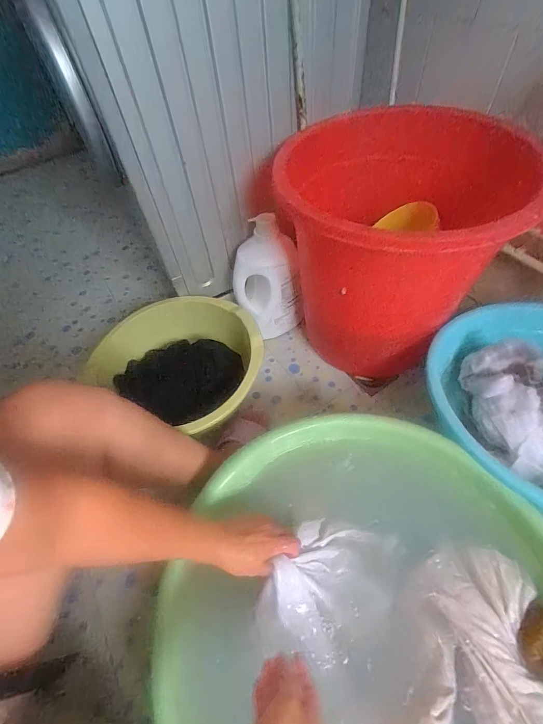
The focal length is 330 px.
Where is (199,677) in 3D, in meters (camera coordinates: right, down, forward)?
(-0.097, 0.422, 0.446)

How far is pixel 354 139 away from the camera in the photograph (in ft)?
2.22

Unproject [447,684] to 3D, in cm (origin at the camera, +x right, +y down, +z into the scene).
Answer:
(21.8, 39.8, 41.2)

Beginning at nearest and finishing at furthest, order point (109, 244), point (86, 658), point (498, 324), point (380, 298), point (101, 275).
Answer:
point (86, 658) → point (498, 324) → point (380, 298) → point (101, 275) → point (109, 244)

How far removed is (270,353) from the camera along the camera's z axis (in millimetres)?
948

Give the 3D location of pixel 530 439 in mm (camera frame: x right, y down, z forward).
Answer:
(480, 144, 619)

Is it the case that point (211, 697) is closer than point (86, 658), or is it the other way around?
point (211, 697)

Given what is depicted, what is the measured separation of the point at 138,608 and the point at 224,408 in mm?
416

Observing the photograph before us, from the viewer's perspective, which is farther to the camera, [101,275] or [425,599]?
[101,275]

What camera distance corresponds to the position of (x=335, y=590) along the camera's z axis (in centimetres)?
47.9

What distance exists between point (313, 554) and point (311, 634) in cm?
9.4

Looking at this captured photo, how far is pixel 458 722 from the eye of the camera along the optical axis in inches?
15.84

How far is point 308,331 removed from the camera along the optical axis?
97.8 cm

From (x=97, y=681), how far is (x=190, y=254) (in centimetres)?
117.0

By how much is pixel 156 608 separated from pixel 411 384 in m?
0.70

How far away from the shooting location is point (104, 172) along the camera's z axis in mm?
1042

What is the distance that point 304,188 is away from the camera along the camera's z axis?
719 mm

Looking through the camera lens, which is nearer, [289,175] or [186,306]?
[289,175]

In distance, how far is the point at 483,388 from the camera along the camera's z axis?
0.70 metres

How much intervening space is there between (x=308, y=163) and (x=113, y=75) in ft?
1.32

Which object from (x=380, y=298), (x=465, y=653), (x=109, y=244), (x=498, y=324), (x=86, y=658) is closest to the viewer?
(x=465, y=653)

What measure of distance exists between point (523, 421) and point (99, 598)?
0.88 meters

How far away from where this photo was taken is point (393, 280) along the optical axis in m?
0.88
